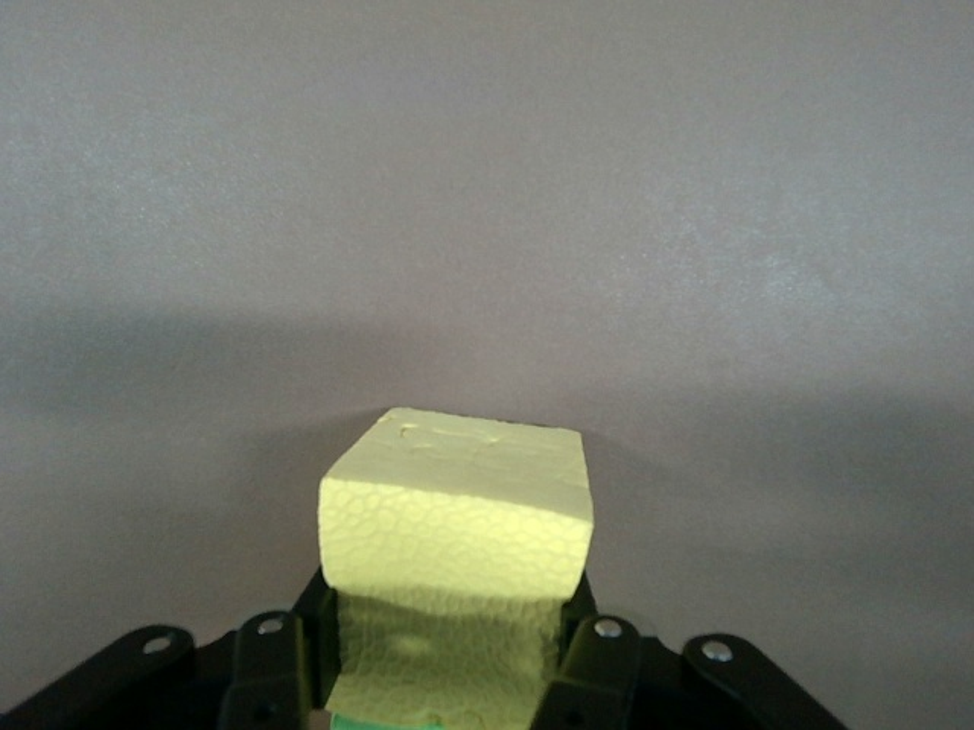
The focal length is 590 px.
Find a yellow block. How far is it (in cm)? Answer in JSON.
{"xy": [454, 517], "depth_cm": 12.2}
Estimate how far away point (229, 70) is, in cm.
17.3
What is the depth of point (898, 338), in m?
0.19
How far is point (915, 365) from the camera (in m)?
0.19
